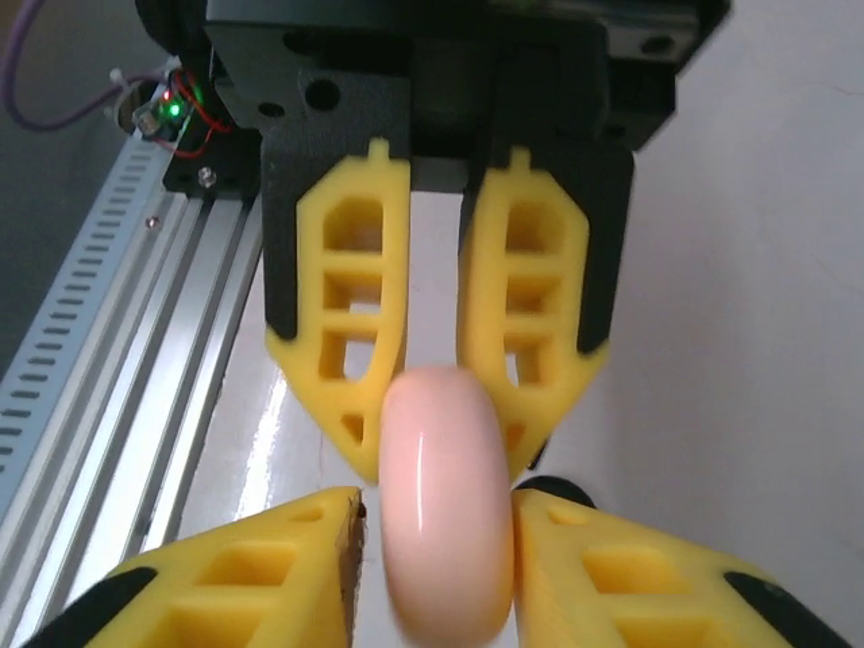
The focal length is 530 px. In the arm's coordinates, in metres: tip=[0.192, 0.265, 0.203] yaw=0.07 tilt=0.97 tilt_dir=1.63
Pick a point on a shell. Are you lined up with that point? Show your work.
Shell: at (446, 459)
Going straight down, the gripper lands at: (436, 514)
Offset right in the image ≈ 0.001 m
Offset up in the image ≈ 0.004 m
Image right, in the arm's axes = (cos(yaw), sin(yaw)) = (cos(0.07), sin(0.07)) = (0.998, 0.070)
Image up, in the arm's axes = (-sin(yaw), cos(yaw)) = (-0.070, 0.998)
Move = offset right × image right + offset up × image up = 0.001 × (0.998, 0.070) + 0.004 × (-0.070, 0.998) = (0.001, 0.004) m
Target = tip + move = (0.192, 0.265) + (0.001, 0.004) = (0.193, 0.269) m
Length of the move = √(0.001² + 0.004²) = 0.004 m
Lined up (within 0.02 m)? 0.004 < 0.02, so yes
